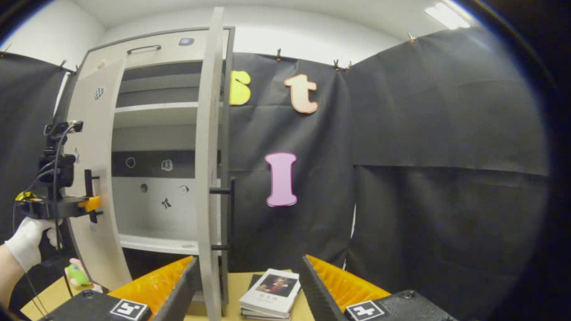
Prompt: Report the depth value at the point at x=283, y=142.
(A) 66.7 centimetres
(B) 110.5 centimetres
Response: B

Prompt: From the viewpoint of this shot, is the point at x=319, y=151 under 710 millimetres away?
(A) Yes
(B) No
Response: B

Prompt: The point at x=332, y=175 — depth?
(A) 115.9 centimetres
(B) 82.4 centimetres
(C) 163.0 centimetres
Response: A

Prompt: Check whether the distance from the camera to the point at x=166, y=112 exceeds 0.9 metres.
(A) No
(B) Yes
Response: A

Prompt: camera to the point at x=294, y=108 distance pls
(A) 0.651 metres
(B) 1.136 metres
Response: B

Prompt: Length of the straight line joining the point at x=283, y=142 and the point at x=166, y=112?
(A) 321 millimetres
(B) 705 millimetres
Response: B

